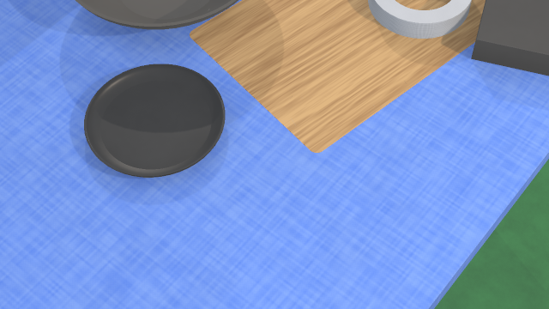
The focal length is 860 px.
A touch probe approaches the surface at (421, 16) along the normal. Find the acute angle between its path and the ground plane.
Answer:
around 90 deg
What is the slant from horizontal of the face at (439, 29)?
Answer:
around 90 deg
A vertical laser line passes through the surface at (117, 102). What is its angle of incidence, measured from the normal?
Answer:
around 0 deg
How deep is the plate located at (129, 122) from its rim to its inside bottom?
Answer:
around 1 cm
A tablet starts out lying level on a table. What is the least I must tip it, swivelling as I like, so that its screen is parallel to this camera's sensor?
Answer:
around 35 deg
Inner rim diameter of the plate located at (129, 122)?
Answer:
around 14 cm
